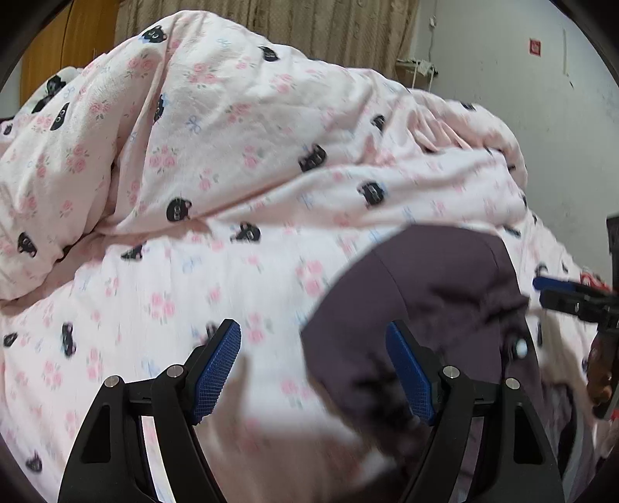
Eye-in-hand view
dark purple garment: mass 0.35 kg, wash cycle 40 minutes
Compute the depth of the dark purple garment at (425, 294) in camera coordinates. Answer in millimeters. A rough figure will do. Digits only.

150

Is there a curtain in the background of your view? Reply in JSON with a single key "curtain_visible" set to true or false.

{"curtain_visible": true}

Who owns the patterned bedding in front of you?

I can't tell who owns the bedding from this photo.

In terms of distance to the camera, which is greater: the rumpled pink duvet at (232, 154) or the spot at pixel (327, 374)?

rumpled pink duvet at (232, 154)

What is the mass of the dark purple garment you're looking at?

The dark purple garment has a mass of 0.35 kg.

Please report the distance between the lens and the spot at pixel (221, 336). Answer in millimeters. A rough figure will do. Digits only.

96

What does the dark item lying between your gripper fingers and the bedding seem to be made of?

It seems to be made of soft fabric.

